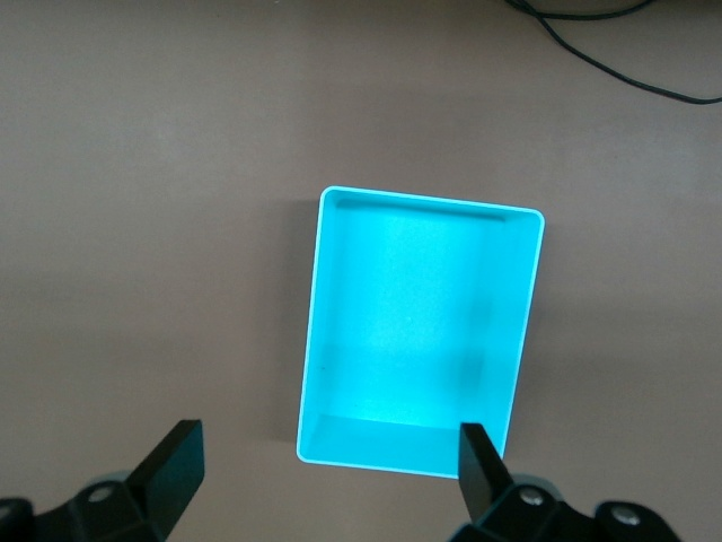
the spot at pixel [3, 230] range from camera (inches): 22.9
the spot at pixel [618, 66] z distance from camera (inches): 21.4
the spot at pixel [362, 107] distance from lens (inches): 21.8
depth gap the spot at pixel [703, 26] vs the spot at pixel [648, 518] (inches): 17.4
